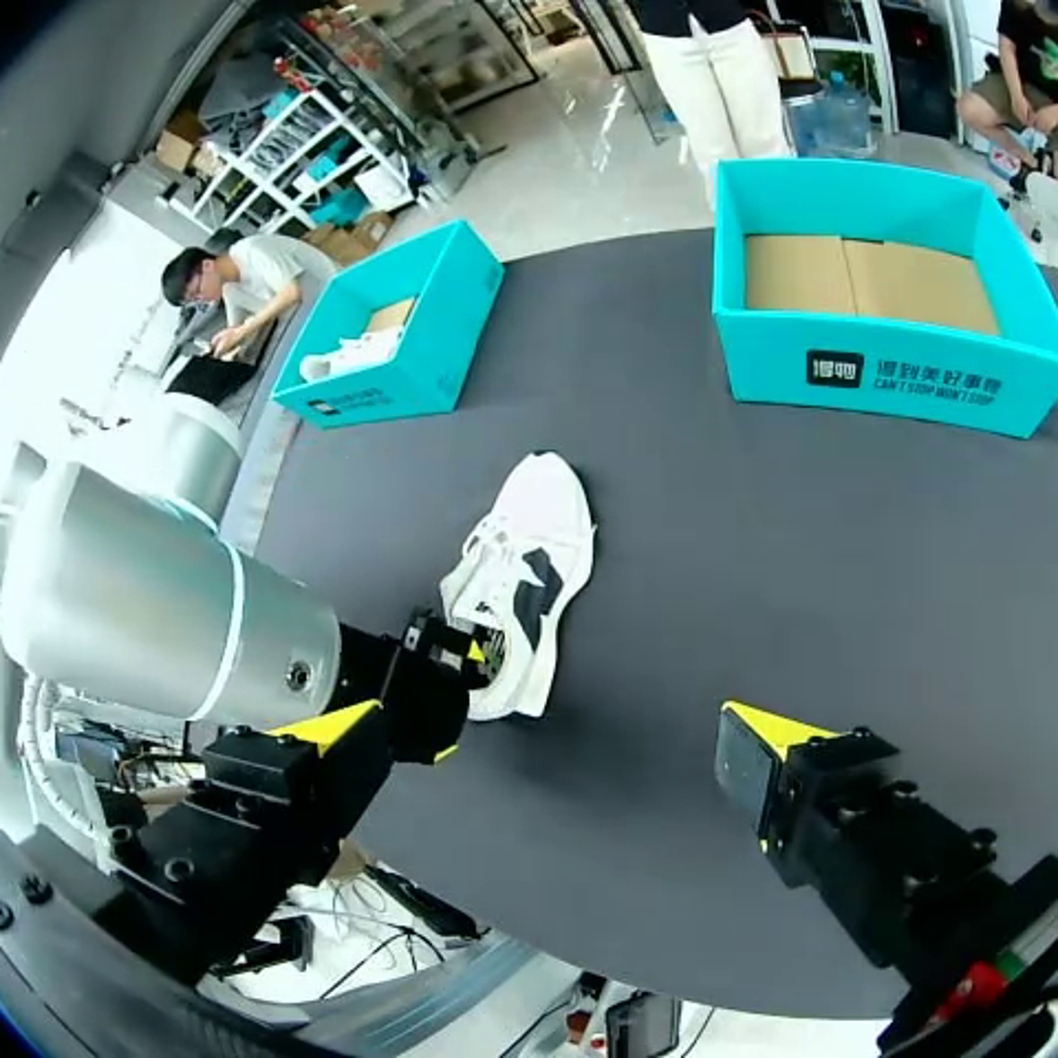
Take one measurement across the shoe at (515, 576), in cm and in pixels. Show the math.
Actual span ≈ 27.6 cm
Opposite edges: (469, 711), (557, 457)
Span in pixels = √((557 - 469)² + (711 - 457)²) = 269 px
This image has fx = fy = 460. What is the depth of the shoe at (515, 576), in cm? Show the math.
Distance from the camera = focal length · actual span / span in pixels = 460 · 27.6 / 269 = 47.2 cm
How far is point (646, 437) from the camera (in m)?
0.502
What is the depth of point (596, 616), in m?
0.471
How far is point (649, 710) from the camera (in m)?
0.420
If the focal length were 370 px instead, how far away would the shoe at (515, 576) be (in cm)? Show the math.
Distance from the camera = focal length · actual span / span in pixels = 370 · 27.6 / 269 = 38.0 cm
